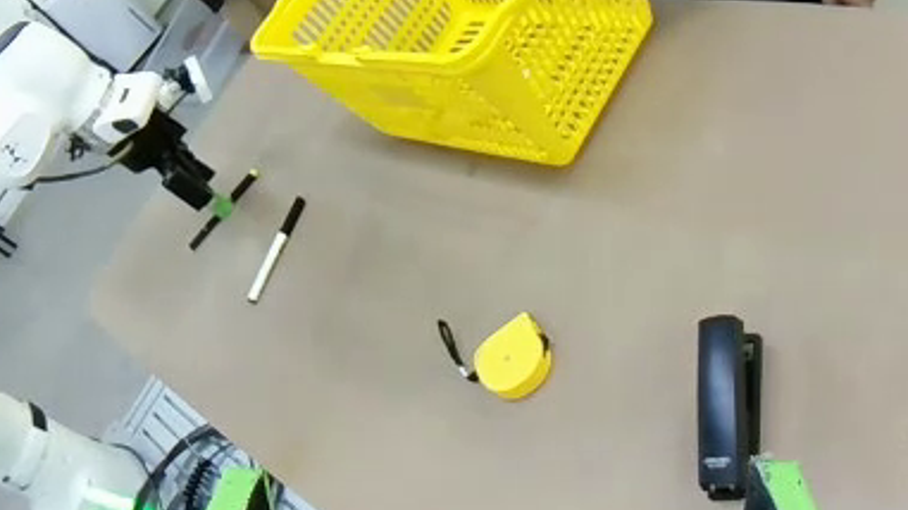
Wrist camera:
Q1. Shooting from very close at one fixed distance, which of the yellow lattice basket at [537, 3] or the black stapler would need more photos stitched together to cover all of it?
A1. The yellow lattice basket

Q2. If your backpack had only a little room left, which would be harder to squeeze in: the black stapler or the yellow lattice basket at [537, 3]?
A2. The yellow lattice basket

